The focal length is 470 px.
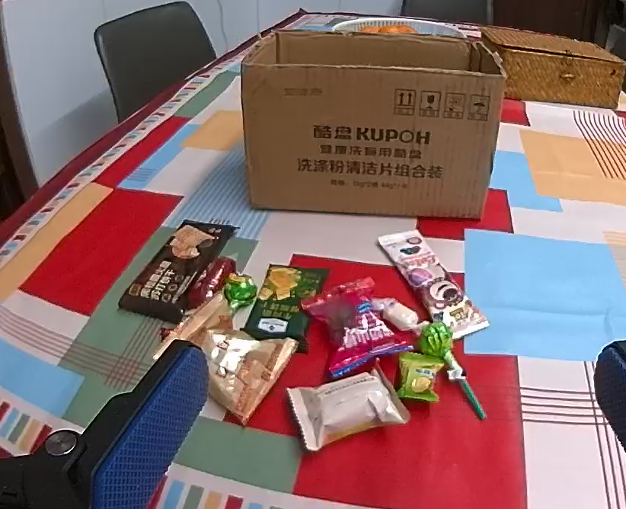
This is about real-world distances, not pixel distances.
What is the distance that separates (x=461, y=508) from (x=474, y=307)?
16.5cm

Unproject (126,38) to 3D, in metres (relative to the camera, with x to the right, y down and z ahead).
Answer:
(-0.472, -0.494, 0.983)

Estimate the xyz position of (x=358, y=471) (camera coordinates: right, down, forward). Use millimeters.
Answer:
(22, 130, 260)

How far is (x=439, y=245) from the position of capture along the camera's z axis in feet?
1.39

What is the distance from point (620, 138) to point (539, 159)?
0.20m

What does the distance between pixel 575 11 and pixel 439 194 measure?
8.347 ft

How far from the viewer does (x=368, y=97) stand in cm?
38.3

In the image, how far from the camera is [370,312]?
325 millimetres

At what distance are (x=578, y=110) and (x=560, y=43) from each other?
6.22 inches

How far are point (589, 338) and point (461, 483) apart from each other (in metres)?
0.16

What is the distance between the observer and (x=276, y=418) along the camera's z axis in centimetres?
29.4

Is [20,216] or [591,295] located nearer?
[591,295]

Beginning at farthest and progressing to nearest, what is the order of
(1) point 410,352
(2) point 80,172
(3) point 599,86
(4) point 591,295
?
1. (3) point 599,86
2. (2) point 80,172
3. (4) point 591,295
4. (1) point 410,352

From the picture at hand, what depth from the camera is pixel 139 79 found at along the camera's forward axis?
1022 millimetres

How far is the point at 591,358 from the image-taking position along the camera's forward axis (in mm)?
304

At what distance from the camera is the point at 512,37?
2.379 feet

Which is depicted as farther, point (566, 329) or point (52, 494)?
point (566, 329)

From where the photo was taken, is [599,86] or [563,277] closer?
[563,277]

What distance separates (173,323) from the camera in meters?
0.36

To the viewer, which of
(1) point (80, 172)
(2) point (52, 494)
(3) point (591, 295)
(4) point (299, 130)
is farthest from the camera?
(1) point (80, 172)

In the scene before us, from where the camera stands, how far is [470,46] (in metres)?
0.47

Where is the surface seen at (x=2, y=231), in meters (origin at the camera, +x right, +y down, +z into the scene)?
(-0.372, -0.015, 0.469)

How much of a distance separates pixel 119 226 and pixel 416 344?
325 millimetres
